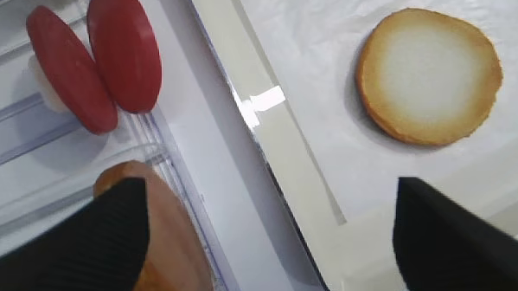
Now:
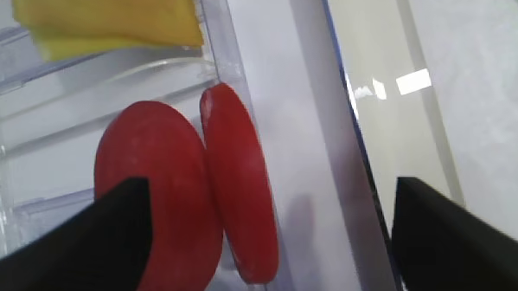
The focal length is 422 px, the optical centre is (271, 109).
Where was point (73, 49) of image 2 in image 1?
out of view
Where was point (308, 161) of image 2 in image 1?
[168, 54]
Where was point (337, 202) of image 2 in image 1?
[192, 75]
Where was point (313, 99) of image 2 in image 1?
[165, 14]
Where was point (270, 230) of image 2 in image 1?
[152, 57]
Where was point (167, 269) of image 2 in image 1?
[85, 105]
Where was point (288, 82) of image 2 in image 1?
[146, 6]
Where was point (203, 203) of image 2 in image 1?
[98, 86]
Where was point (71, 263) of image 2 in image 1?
on the gripper
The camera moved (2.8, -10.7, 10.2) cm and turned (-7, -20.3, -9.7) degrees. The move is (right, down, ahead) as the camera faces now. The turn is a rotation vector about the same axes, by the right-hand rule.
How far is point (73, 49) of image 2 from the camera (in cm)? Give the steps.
Match in image 1: out of view, so can't triangulate
Depth: about 16.5 cm
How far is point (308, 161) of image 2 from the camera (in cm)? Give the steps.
Match in image 1: (168, 54)
Lens distortion: small
Corrected for the turn = (168, 54) rotated by (7, 20.3, 9.7) degrees = (334, -2)
Disparity in y = -2 - 161 = -163 px
Pixels from centre = -2 - 109 = -111 px
Depth = (focal length * move down - pixels from centre * move ahead) / disparity = (422 * (-10.7) - (-111) * 10.2) / (-163) = (-4515.4 - (-1132.2)) / (-163) = -3383.2 / (-163) = 20.8 cm
